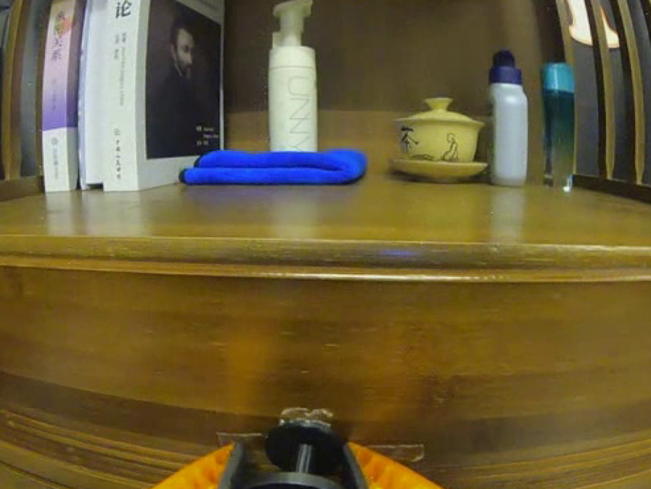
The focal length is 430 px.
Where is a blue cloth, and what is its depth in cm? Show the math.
Position in the image: (229, 167)
Edges: (189, 166), (365, 166)
Span in the image = 365 - 189 = 176 px
True span ≈ 14.2 cm
Depth = focal length × true span / span in the image = 430 × 14.2 / 176 = 34.7 cm
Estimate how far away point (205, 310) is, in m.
0.122
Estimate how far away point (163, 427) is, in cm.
13.7
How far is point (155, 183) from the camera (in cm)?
32.9
